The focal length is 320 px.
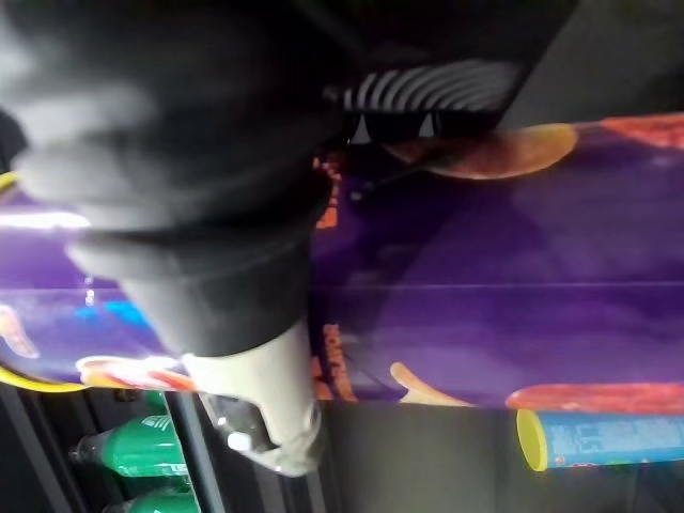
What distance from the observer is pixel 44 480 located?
44.1 cm

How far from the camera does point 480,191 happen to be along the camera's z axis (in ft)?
0.253

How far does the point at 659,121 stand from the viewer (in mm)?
80

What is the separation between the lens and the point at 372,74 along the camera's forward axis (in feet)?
0.225

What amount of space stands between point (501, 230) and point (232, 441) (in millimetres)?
82

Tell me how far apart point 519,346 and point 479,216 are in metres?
0.032

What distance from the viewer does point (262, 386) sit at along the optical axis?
0.072 m

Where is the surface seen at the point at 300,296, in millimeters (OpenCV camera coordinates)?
(-7, 6, 69)

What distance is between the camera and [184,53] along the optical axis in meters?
0.039

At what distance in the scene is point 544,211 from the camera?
0.073m

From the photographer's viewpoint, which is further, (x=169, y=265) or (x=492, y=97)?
(x=492, y=97)

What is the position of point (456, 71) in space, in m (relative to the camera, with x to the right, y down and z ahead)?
(0.027, -0.043, 0.070)

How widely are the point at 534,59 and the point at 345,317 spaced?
0.071m

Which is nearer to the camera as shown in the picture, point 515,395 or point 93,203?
point 93,203

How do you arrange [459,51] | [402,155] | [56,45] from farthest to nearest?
[402,155]
[459,51]
[56,45]

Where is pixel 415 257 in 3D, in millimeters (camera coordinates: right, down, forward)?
(19, -3, 76)

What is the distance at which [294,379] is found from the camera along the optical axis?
0.076 metres

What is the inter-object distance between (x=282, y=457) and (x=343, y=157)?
3.26 inches

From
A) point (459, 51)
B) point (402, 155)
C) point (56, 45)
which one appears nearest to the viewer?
point (56, 45)

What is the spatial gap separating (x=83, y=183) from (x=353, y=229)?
0.053m

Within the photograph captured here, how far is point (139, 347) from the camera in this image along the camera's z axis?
0.316 feet

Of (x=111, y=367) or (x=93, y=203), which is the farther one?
(x=111, y=367)

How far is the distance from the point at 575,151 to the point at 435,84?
3.7cm
